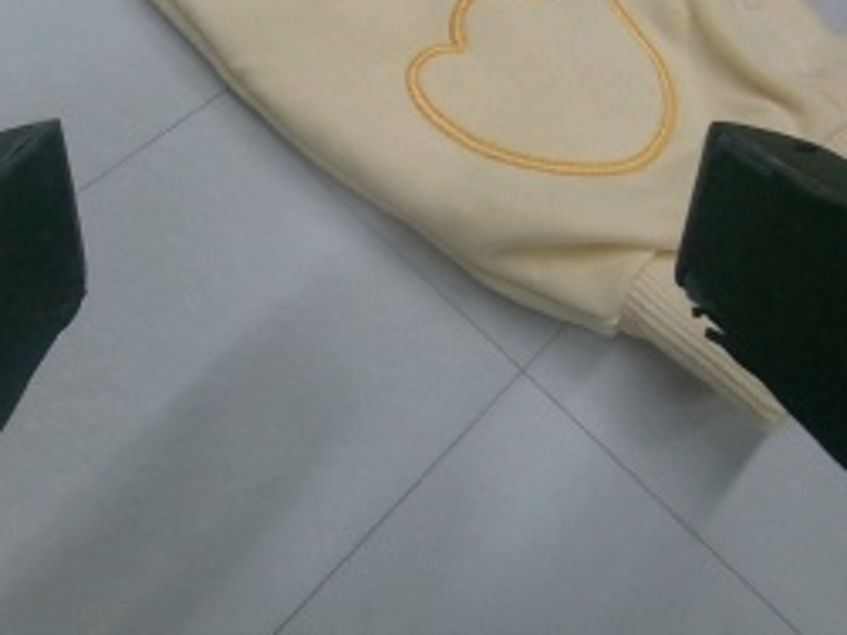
Pick the nearer of the ribbed cuff at column 659, row 322 and the stitched heart at column 541, row 106. Reply in plain English. The ribbed cuff is closer.
distance the orange outlined heart at column 632, row 163 and the stitched heart at column 541, row 106
Roughly is fine. Reply in plain English. Around 1 in.
will need to grip the stitched heart at column 541, row 106, how wide is it
Roughly is fine. Reply in plain English. 2 in, roughly.
Give me the depth of the orange outlined heart at column 632, row 163. Roughly is fine. Reply in plain English. Close to 6 in.
